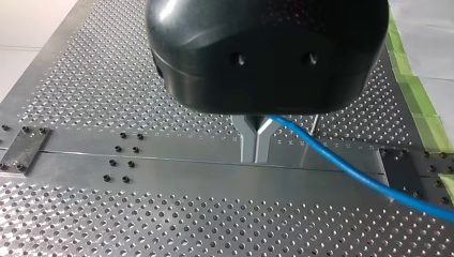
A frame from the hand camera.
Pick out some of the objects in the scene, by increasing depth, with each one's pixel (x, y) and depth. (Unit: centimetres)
1. metal bracket plate: [18, 160]; 53.2 cm
2. green tape: [429, 126]; 60.7 cm

